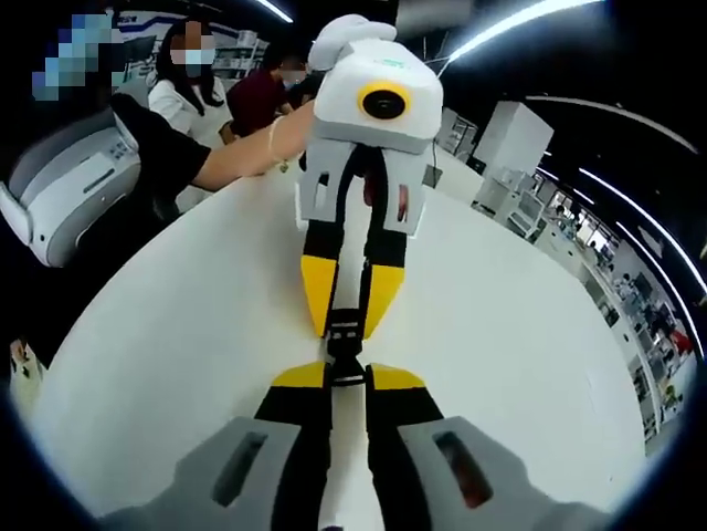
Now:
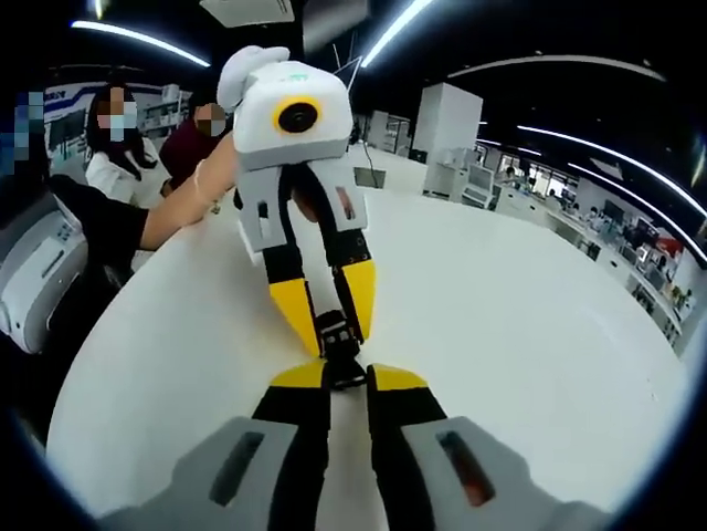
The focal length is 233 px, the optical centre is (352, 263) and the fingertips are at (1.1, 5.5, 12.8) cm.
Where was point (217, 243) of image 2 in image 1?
[270, 201]
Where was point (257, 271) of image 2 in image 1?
[297, 238]
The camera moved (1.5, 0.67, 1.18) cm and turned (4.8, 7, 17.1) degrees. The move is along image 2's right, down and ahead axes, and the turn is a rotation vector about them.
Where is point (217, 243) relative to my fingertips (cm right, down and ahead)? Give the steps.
Match in image 1: (270, 201)
Lens distortion: too large to triangulate
Estimated depth ≈ 24.2 cm
Right of the camera ≈ -16.1 cm
Down from the camera ≈ -2.3 cm
Offset = (right, down, depth) - fingertips = (-16.1, -2.3, 24.2) - (1.1, 5.5, 12.8) = (-17.2, -7.8, 11.4) cm
Between the fingers? no
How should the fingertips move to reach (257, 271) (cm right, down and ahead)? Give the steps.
Match in image 1: (297, 238)
Lens distortion: too large to triangulate
Estimated depth ≈ 20.7 cm
Right of the camera ≈ -9.0 cm
Down from the camera ≈ 0.8 cm
Offset = (right, down, depth) - fingertips = (-9.0, 0.8, 20.7) - (1.1, 5.5, 12.8) = (-10.1, -4.7, 7.9) cm
Between the fingers? no
